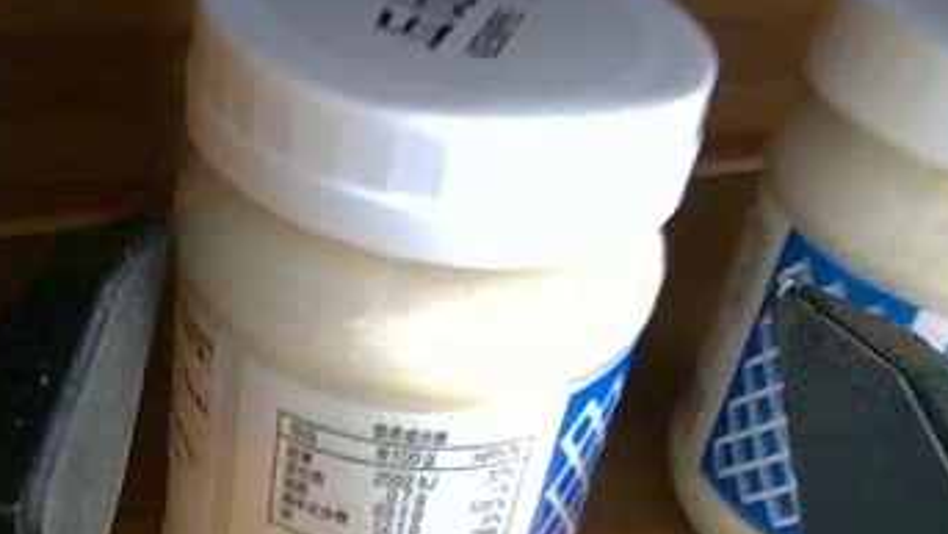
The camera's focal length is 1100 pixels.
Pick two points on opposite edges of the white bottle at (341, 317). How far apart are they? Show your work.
True size ≈ 5.4 cm
Edge pixels: (181, 293), (629, 362)
Size in the image = √((629 − 181)² + (362 − 293)²) = 453 px
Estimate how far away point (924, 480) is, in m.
0.082
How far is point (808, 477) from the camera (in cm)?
10.1
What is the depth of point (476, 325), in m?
0.114
